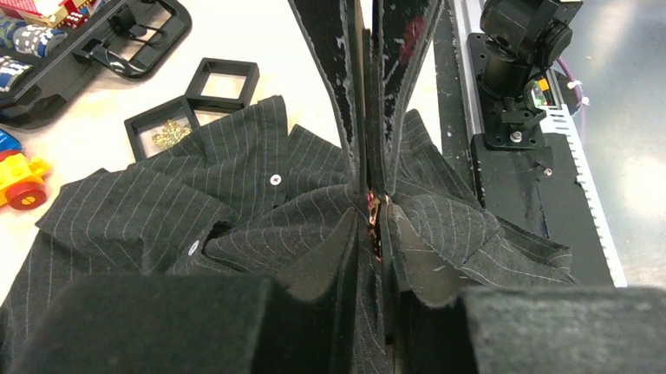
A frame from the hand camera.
Is the cloth at (190,214) on the left or right of the gripper as seen in the photo? left
Ignoring left-right and up-down, how far ahead of the fingers along the gripper's pointing direction is the cloth at (190,214)? about 95mm
fingertips to the yellow toy car under 200mm? Reply YES or NO. NO
